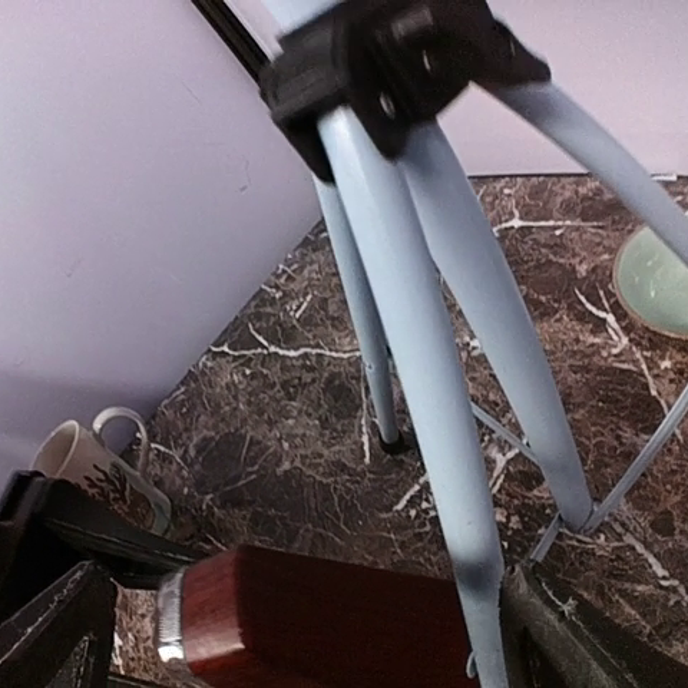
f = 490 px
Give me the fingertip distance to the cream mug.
38.2 centimeters
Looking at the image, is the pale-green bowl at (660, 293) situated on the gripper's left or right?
right
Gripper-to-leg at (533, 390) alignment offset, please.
7.8 centimeters to the right and 0.6 centimeters up
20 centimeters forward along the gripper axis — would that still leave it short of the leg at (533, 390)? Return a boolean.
false
